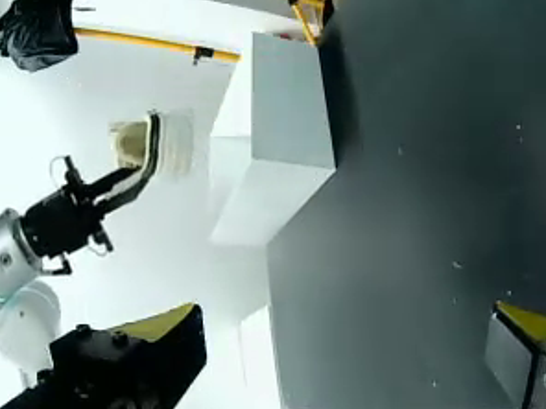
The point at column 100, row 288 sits 1.60 m from the camera.
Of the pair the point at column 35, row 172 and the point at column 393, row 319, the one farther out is the point at column 35, row 172.
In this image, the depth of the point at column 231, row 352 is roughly 1.65 m.
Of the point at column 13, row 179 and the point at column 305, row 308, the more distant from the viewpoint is the point at column 13, row 179.
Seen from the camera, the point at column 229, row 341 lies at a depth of 1.67 m.
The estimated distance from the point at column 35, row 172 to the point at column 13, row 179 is 0.13 m.
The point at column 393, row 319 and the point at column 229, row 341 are 1.35 m apart.
